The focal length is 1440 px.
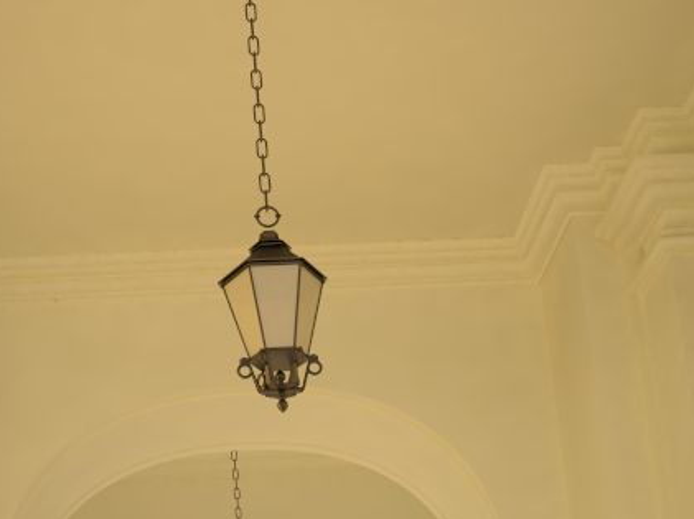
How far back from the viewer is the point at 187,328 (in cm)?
1059

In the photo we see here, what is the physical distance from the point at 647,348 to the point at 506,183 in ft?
5.07

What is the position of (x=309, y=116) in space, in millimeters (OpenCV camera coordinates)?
(-233, -845, 9256)

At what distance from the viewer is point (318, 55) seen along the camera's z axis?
8.71m

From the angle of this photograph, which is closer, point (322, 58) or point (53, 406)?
point (322, 58)

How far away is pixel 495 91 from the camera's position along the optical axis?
9.20m

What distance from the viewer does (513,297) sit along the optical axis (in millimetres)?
10935

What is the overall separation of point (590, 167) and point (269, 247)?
380cm

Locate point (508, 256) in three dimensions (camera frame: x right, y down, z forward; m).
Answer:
(1.19, -0.01, 10.94)

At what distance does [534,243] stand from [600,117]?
134 cm

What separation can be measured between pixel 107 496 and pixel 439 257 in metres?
5.39

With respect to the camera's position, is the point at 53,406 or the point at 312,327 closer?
the point at 312,327

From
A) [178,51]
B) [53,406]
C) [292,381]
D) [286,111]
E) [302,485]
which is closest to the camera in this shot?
[292,381]

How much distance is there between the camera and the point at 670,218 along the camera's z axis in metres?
9.33

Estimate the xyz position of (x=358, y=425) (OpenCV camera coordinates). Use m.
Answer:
(0.09, 1.24, 10.99)

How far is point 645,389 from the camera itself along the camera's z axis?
9.49 metres

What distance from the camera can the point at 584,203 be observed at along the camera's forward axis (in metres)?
10.1

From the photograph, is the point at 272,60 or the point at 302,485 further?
the point at 302,485

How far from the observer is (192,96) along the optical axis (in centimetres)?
895

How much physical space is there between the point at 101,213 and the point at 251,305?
365 cm

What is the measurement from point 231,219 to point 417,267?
1.46 m

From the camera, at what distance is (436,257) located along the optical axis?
10864 mm

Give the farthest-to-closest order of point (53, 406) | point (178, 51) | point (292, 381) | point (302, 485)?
point (302, 485) → point (53, 406) → point (178, 51) → point (292, 381)
